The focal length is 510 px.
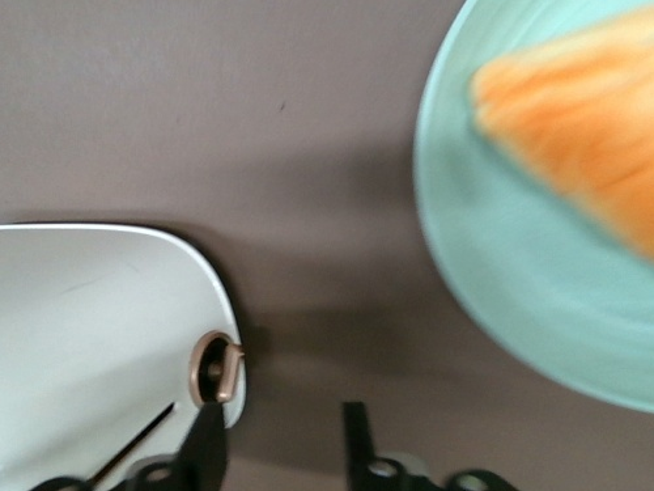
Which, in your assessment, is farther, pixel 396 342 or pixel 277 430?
pixel 277 430

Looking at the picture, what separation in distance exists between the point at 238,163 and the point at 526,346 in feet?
0.528

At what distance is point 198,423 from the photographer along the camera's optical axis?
13.8 cm

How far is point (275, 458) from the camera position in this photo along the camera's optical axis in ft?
1.038

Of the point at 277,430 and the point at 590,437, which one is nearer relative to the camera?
the point at 590,437

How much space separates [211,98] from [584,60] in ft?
0.543

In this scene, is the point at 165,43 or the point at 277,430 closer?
the point at 165,43

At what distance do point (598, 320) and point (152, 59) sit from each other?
24.3 centimetres

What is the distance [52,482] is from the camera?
113 millimetres

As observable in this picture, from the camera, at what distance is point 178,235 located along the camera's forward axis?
0.284 meters

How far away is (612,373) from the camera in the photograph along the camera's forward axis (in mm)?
211

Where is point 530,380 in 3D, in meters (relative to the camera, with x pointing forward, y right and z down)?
(0.241, 0.097, 0.065)

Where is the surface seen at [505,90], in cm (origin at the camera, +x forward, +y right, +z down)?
(18.2, 6.4, -5.5)

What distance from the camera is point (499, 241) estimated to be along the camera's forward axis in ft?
0.714

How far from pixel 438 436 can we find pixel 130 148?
0.755 ft

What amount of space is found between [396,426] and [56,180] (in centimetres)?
24.7

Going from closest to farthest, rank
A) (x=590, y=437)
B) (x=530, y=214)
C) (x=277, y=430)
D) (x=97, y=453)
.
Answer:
(x=97, y=453), (x=530, y=214), (x=590, y=437), (x=277, y=430)

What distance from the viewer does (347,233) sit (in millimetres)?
249

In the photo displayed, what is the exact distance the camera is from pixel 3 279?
0.219m

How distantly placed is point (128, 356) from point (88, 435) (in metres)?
0.034

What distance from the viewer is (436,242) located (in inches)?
8.38

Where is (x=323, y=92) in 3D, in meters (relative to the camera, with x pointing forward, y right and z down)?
(0.231, -0.002, -0.070)

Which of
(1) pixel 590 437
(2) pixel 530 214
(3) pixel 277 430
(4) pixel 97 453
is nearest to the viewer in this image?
(4) pixel 97 453
